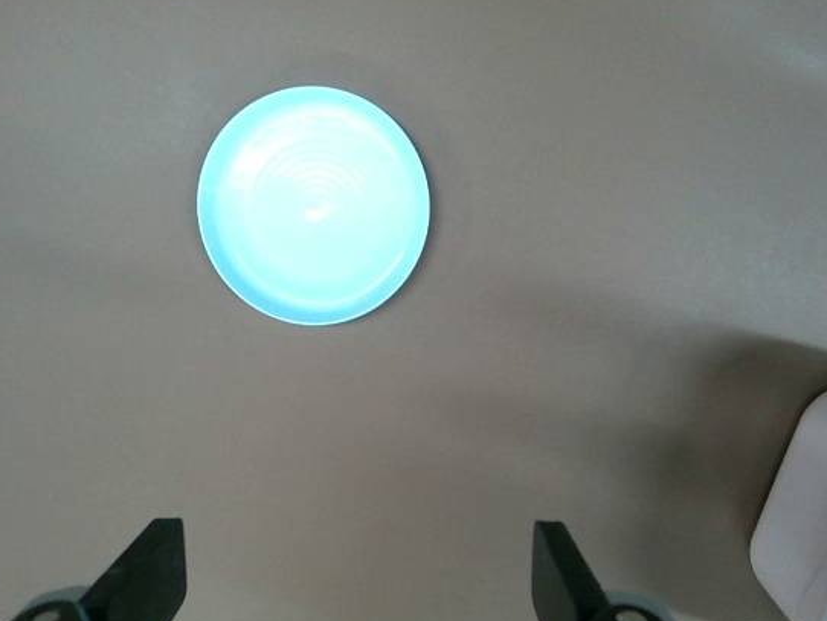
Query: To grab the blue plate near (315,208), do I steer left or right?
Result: Left.
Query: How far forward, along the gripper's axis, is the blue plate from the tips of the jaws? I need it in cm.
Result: 32.6 cm.
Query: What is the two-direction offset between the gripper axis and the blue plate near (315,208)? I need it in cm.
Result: Left by 5.5 cm, then up by 13.2 cm.
